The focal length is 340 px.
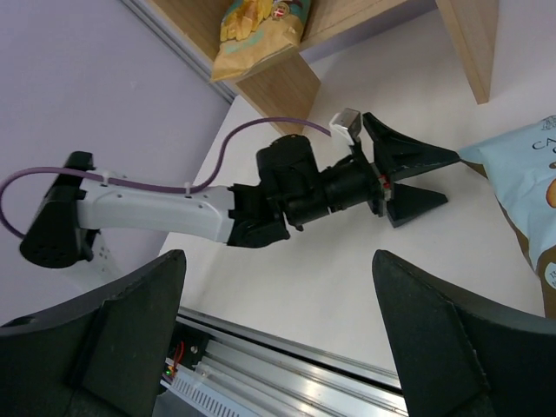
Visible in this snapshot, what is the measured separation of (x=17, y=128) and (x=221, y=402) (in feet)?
2.423

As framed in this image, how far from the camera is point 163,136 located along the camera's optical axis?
1015mm

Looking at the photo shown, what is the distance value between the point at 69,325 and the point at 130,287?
29mm

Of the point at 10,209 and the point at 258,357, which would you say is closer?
the point at 258,357

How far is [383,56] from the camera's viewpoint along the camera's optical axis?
0.726 metres

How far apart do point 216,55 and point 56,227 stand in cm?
40.7

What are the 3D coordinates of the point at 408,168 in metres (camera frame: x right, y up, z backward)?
(0.144, 0.050, -0.383)

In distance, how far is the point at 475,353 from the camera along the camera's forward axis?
0.229 feet

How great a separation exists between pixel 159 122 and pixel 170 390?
0.725m

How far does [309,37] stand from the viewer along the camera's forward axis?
50.6cm

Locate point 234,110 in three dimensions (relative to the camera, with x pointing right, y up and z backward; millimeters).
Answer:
(-151, 329, -1102)

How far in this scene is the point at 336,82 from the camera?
795 mm

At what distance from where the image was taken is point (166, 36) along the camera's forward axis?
3.319 ft

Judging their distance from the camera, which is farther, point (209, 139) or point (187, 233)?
point (209, 139)

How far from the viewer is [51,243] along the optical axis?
1.317 ft

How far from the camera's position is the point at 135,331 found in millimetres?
98

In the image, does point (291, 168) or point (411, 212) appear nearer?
point (291, 168)

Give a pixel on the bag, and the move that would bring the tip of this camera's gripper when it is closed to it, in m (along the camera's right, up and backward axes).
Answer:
(521, 192), offset (0.248, 0.040, -0.196)
